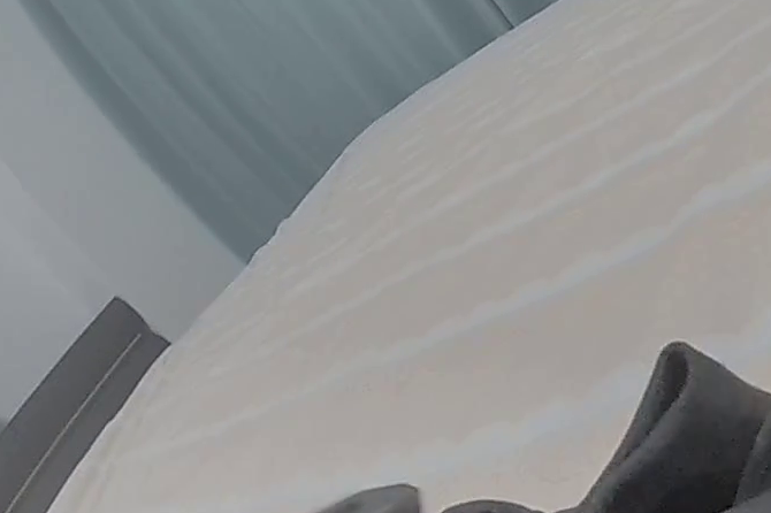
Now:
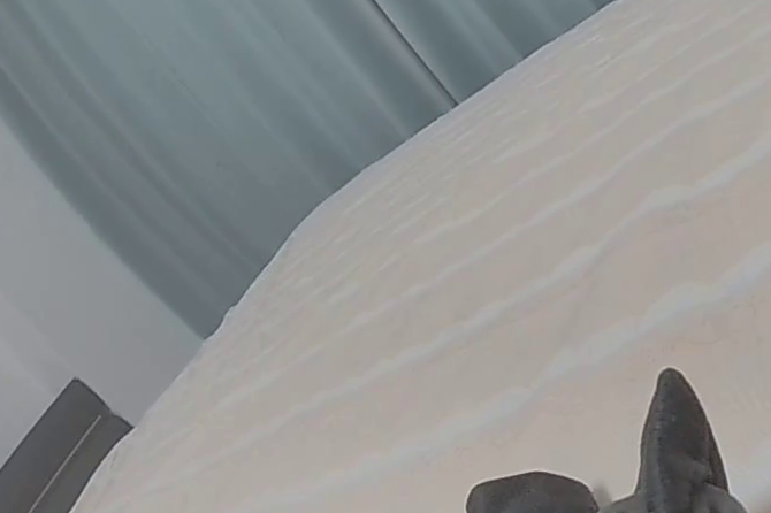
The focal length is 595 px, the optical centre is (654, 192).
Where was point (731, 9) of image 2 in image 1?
out of view
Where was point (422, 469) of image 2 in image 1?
[555, 307]
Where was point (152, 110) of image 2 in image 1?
[202, 32]
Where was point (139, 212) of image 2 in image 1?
[185, 133]
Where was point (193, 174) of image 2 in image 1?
[242, 95]
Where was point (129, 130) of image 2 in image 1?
[178, 51]
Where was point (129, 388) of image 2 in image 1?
[168, 306]
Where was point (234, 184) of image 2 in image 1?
[282, 105]
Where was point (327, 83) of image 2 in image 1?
[381, 4]
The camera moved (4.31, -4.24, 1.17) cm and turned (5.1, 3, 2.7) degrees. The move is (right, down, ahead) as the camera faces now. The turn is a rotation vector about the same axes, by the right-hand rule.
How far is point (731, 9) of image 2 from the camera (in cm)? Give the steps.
Match in image 1: out of view, so can't triangulate
Depth ≈ 47.5 cm
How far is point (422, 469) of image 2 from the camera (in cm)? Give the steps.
Match in image 1: (555, 307)
Lens distortion: too large to triangulate
Depth ≈ 21.2 cm
